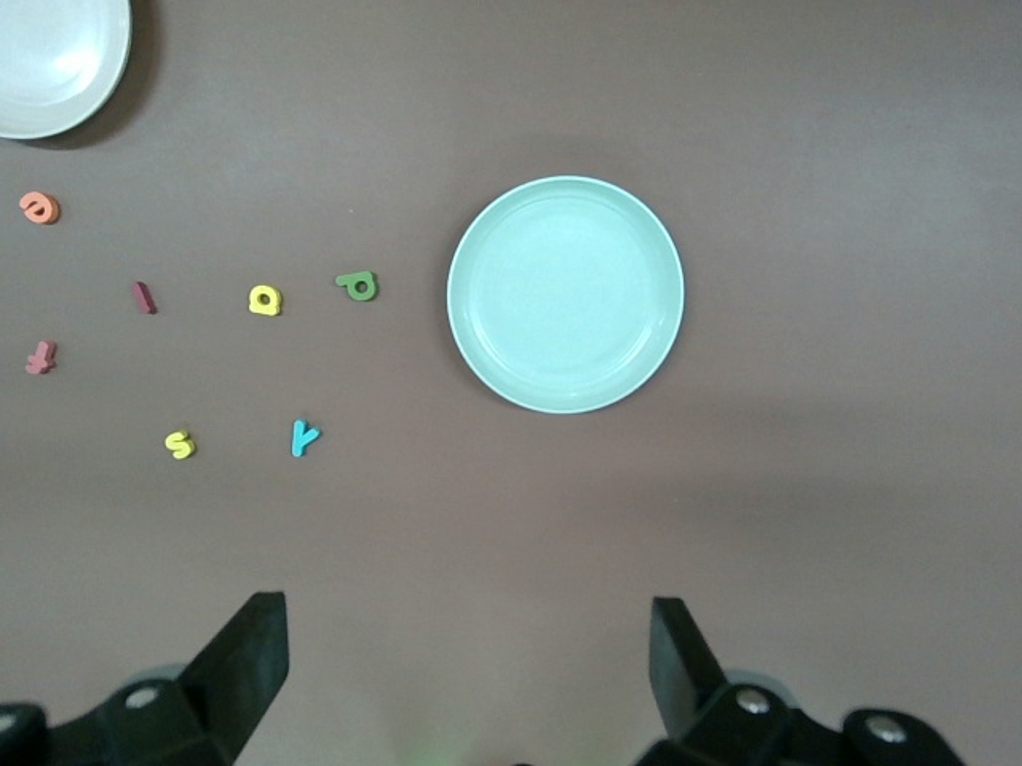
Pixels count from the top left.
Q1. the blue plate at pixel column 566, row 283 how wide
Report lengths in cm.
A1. 19.8 cm wide.

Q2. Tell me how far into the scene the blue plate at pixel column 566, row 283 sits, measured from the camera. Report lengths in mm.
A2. Around 537 mm.

